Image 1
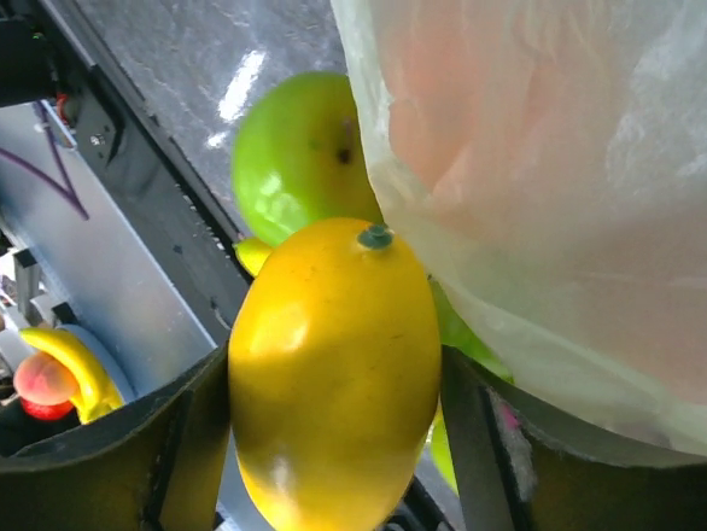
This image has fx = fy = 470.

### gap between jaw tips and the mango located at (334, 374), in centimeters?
3.7 cm

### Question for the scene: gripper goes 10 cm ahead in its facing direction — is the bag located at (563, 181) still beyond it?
nope

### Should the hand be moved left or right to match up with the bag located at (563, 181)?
right

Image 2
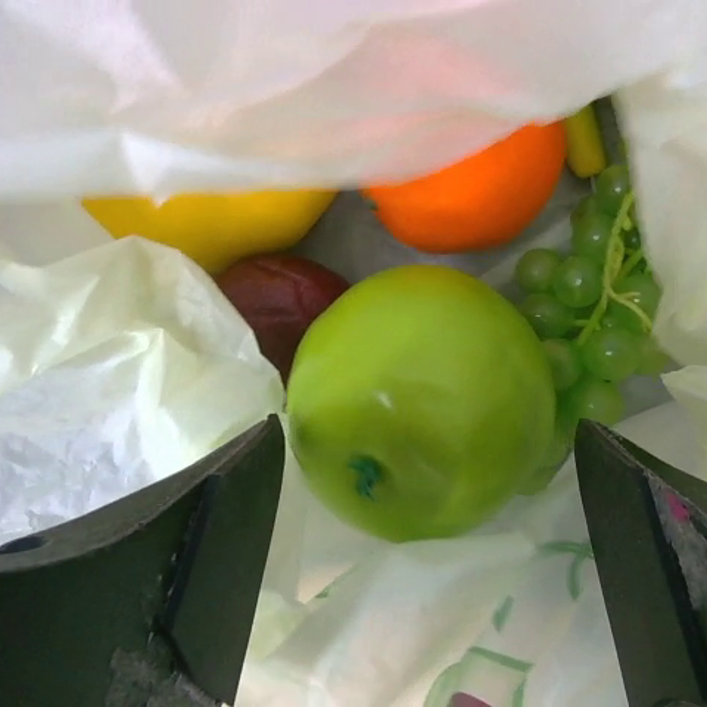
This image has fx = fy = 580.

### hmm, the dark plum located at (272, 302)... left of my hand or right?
left

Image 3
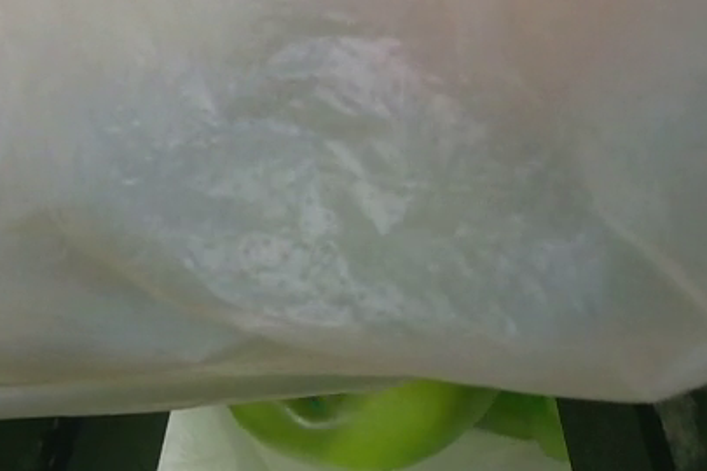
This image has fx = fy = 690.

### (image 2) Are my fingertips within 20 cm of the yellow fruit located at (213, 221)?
yep

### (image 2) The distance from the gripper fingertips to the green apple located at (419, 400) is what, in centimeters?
1.6 cm

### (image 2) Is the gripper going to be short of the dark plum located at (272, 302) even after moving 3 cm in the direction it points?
yep

